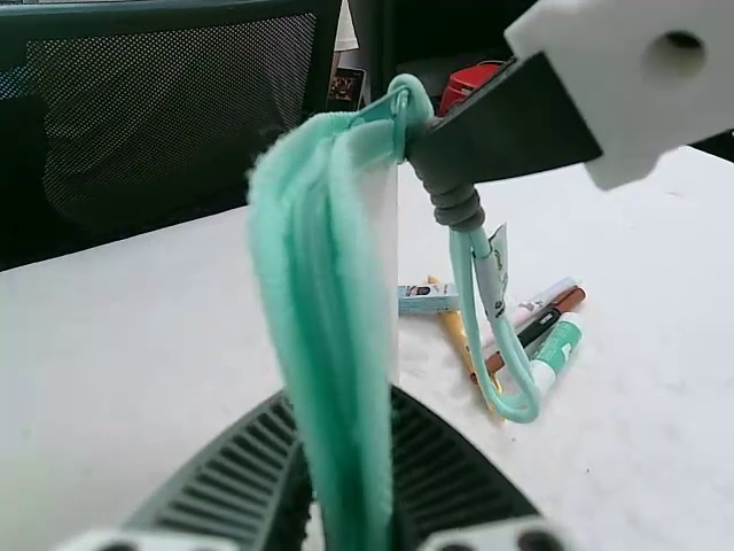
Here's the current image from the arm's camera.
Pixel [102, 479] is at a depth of 29.3 centimetres.
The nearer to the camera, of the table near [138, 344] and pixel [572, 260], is the table near [138, 344].
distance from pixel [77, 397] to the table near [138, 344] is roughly 5.3 centimetres
